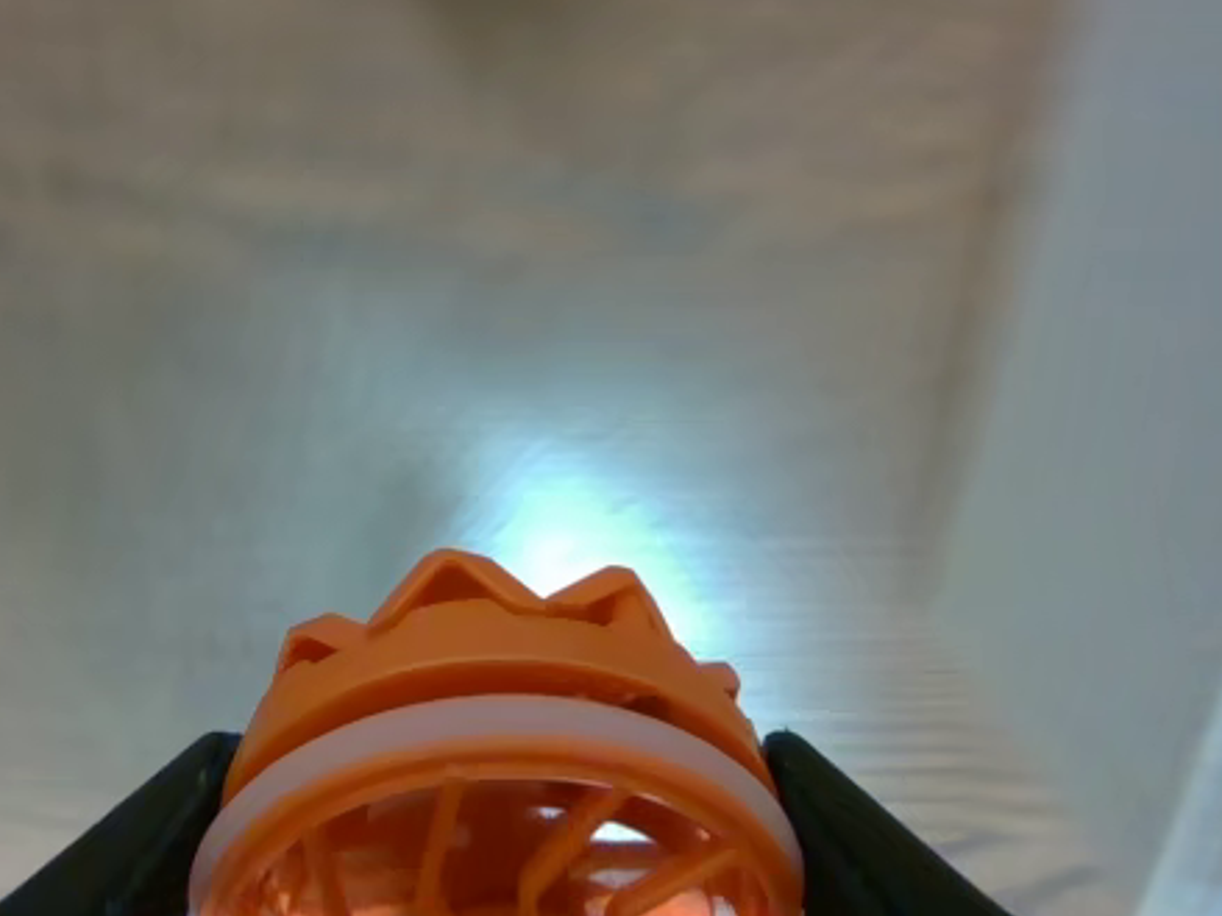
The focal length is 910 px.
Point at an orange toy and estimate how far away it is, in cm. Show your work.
Location: (499, 792)
Edges: (237, 757), (761, 757)
Size in pixels = 761 - 237 = 524 px
True size ≈ 4.3 cm
Depth = focal length * true size / size in pixels = 910 * 4.3 / 524 = 7.5 cm
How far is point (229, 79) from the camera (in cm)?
18.4
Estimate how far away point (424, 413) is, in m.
0.214
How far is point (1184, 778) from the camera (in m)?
0.256
